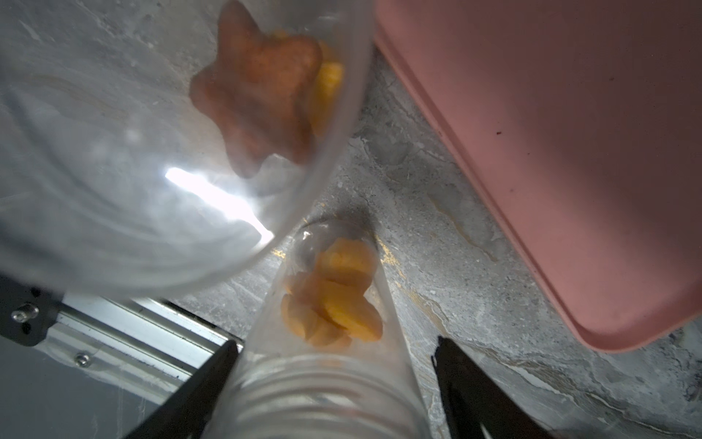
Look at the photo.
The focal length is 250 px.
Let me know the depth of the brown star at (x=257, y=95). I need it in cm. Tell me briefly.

The z-distance from the camera to the brown star at (x=257, y=95) is 7.6 cm.

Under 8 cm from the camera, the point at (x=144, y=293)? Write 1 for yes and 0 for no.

0

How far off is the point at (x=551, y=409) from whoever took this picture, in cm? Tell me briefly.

From where the picture was taken, the point at (x=551, y=409) is about 20.2 cm away.

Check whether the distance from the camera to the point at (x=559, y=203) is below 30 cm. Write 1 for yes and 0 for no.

1

